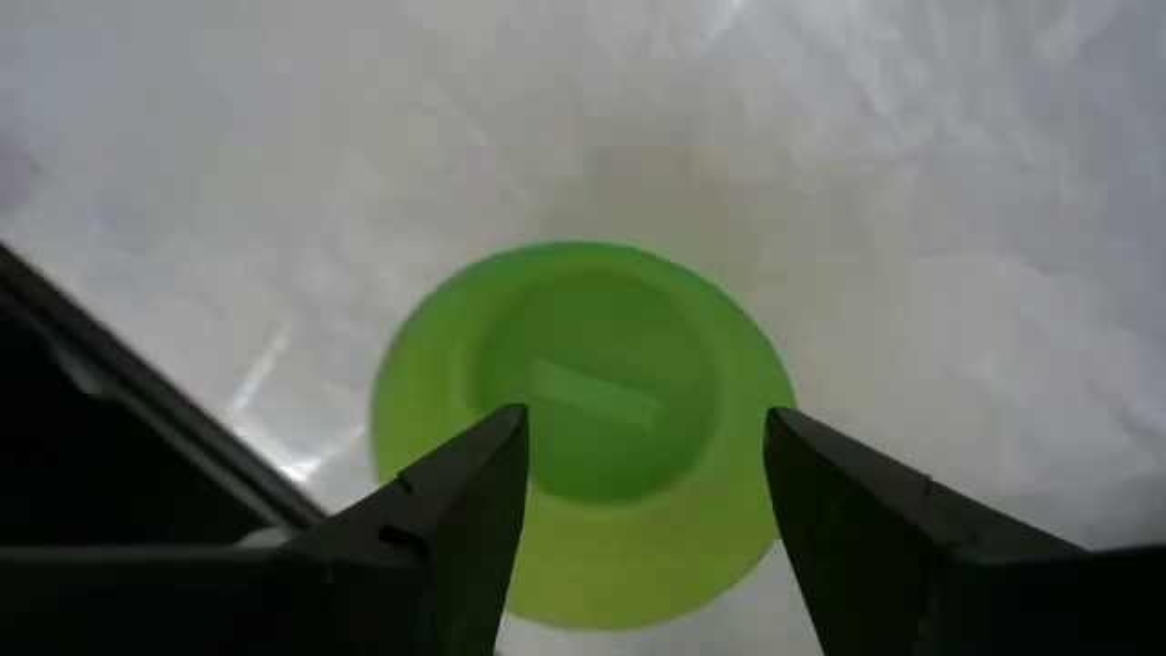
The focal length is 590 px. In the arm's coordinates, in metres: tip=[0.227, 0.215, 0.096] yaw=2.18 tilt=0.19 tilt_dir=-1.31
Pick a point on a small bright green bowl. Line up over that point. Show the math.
Small bright green bowl: at (580, 410)
Spot straight below the gripper: (667, 302)
Offset right in the picture ≈ -0.030 m
Offset up in the picture ≈ -0.043 m
Picture right, in the arm's axes = (cos(yaw), sin(yaw)) = (cos(2.18), sin(2.18)) = (-0.572, 0.820)
Picture up, in the arm's axes = (-sin(yaw), cos(yaw)) = (-0.820, -0.572)
Move = offset right × picture right + offset up × picture up = -0.030 × (-0.572, 0.820) + (-0.043) × (-0.820, -0.572) = (0.052, 0.000) m
Goal = tip + move = (0.227, 0.215) + (0.052, 0.000) = (0.279, 0.215) m
Distance to move = √(0.052² + 0.000²) = 0.052 m
Lined up already (within 0.02 m)? 0.052 ≥ 0.02, so no
